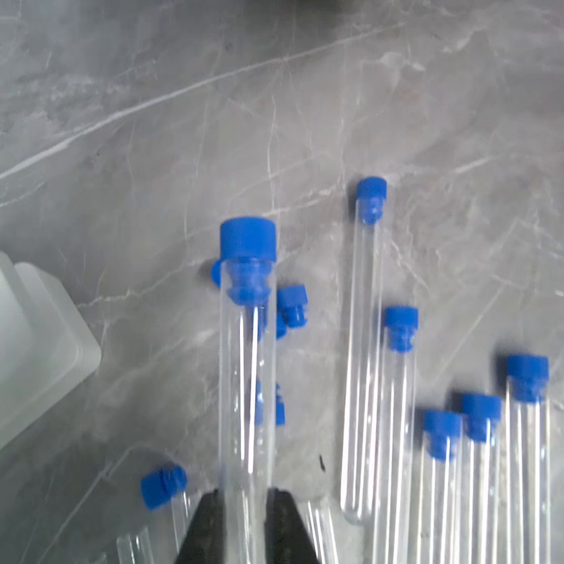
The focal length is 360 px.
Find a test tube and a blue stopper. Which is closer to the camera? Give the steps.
Test tube: at (370, 238), depth ≈ 19.5 cm
Blue stopper: at (398, 316), depth ≈ 17.3 cm
Depths: 17.3 < 19.5
Closer to the camera: blue stopper
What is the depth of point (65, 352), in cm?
18.1
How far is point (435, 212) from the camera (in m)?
0.19
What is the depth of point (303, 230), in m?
0.20
